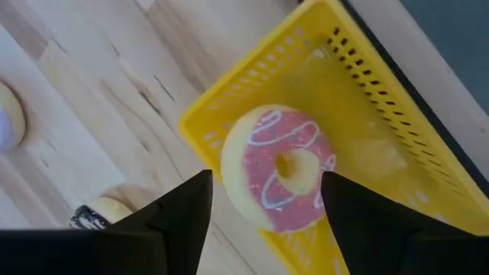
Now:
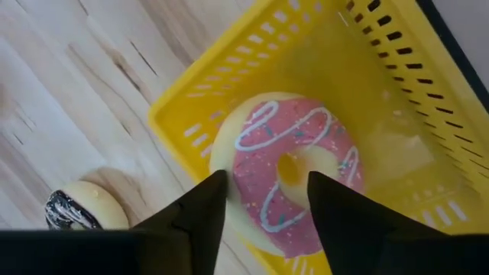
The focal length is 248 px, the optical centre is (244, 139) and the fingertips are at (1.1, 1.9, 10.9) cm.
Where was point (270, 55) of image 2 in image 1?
[271, 77]
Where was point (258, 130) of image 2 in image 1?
[266, 131]
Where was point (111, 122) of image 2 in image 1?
[132, 143]
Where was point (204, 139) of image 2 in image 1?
[217, 143]
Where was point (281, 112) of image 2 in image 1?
[283, 120]
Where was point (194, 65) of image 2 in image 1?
[215, 84]
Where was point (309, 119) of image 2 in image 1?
[302, 129]
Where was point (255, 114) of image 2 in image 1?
[264, 118]
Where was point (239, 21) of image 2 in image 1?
[249, 53]
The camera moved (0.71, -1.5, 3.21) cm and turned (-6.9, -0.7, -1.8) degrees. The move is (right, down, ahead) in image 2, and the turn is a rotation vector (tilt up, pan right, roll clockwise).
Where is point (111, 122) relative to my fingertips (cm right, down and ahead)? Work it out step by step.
Match in image 1: (132, 143)
Lens distortion: small
Corrected for the turn = (132, 143) rotated by (6.9, 0.7, 1.8) degrees = (135, 110)
Parallax in x = 135 - 111 = 24 px
Pixels from centre = 135 - 244 = -109 px
Depth = (focal length × move right - pixels from centre × move ahead) / parallax = (248 × 0.71 - (-109) × 3.21) / 24 = (176.08 - (-349.89)) / 24 = 525.97 / 24 = 21.9 cm
Right of the camera ≈ -11.9 cm
Down from the camera ≈ -1.5 cm
Offset = (right, down, depth) - fingertips = (-11.9, -1.5, 21.9) - (1.1, 1.9, 10.9) = (-13.0, -3.4, 11.0) cm
Between the fingers? no
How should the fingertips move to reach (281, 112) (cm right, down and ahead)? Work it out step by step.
Match in image 1: (283, 120)
Lens distortion: small
Corrected for the turn = (283, 120) rotated by (6.9, 0.7, 1.8) degrees = (288, 91)
Parallax in y = 91 - 112 = -21 px
Pixels from centre = 91 - 139 = -48 px
Depth = (focal length × move down - pixels from centre × move ahead) / parallax = (248 × (-1.5) - (-48) × 3.21) / (-21) = (-372 - (-154.08)) / (-21) = -217.92 / (-21) = 10.4 cm
Right of the camera = (x - centre x) × depth / focal length = (281 - 244) × 10.4 / 248 = 1.6 cm
Down from the camera = (y - centre y) × depth / focal length = (112 - 139) × 10.4 / 248 = -1.1 cm
Offset = (right, down, depth) - fingertips = (1.6, -1.1, 10.4) - (1.1, 1.9, 10.9) = (0.5, -3.0, -0.5) cm
Between the fingers? no
